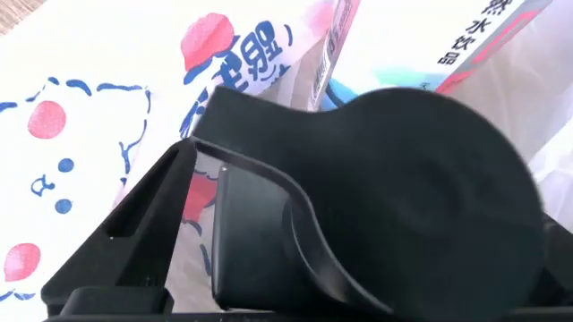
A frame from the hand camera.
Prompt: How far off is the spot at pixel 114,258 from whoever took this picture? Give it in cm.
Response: about 7.2 cm

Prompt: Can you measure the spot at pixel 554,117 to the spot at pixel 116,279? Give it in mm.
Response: about 295 mm

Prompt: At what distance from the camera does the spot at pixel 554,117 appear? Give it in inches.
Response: about 8.8 in

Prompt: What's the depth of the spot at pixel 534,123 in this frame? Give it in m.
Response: about 0.219 m

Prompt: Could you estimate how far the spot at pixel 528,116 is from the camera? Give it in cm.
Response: about 22.1 cm

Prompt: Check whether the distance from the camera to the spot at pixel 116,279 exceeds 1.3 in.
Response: yes

